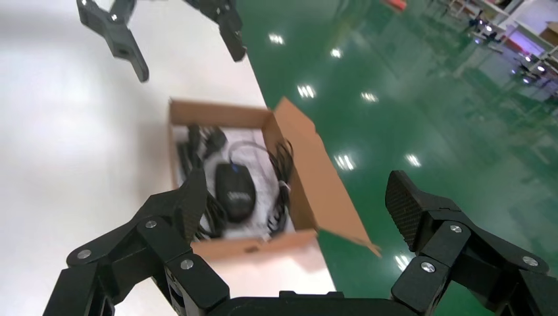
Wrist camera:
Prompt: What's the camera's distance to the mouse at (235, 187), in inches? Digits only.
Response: 15.4

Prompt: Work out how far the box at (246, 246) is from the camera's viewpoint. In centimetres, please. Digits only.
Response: 34.0

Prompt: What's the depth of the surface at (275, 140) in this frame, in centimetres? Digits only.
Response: 47.4

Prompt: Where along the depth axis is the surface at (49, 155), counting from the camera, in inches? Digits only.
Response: 14.4

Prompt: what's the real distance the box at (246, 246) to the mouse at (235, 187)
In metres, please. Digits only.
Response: 0.086

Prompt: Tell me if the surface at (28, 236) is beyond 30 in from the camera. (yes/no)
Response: No

